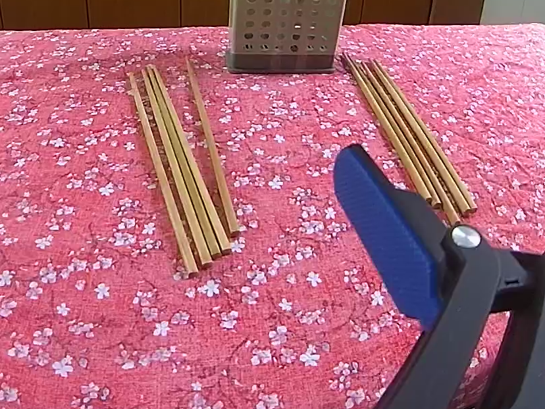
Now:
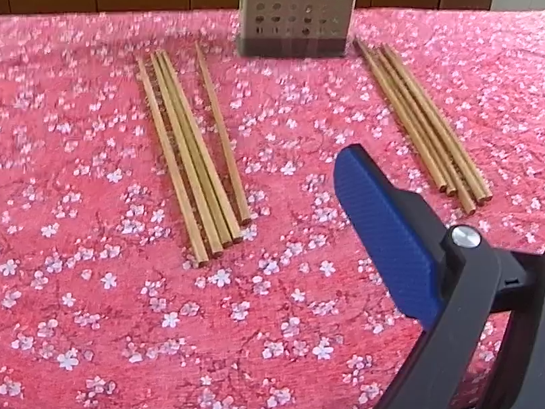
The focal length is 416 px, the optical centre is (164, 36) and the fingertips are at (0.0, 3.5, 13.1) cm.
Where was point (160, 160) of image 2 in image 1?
[151, 174]
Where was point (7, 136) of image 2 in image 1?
[1, 149]
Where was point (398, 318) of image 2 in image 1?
[384, 325]
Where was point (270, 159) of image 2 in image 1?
[258, 174]
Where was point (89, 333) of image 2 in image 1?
[83, 341]
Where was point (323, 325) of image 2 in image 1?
[310, 333]
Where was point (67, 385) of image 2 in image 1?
[62, 391]
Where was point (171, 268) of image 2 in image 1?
[162, 279]
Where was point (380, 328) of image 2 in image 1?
[366, 336]
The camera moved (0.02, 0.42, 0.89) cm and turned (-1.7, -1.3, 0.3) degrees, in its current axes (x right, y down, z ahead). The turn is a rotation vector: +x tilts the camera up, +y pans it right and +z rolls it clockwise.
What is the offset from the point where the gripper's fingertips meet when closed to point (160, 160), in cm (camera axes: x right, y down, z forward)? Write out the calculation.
Same point in image 1: (151, 174)
Lens distortion: small
Corrected for the turn = (151, 174) rotated by (1.7, 1.3, -0.3) degrees = (161, 160)
Parallax in x = 161 - 160 = 1 px, too small to triangulate
Depth by eye ~ 31.9 cm
Right of the camera ~ -0.3 cm
Down from the camera ~ 9.8 cm
Offset = (right, down, depth) - fingertips = (-0.3, 9.8, 31.9) - (0.0, 3.5, 13.1) = (-0.3, 6.3, 18.8) cm
Between the fingers? no
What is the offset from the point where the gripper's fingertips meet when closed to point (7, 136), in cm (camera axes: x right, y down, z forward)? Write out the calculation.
Same point in image 1: (1, 149)
Lens distortion: too large to triangulate
Depth by eye ~ 34.0 cm
Right of the camera ~ -13.9 cm
Down from the camera ~ 8.7 cm
Offset = (right, down, depth) - fingertips = (-13.9, 8.7, 34.0) - (0.0, 3.5, 13.1) = (-13.9, 5.2, 20.9) cm
Between the fingers? no
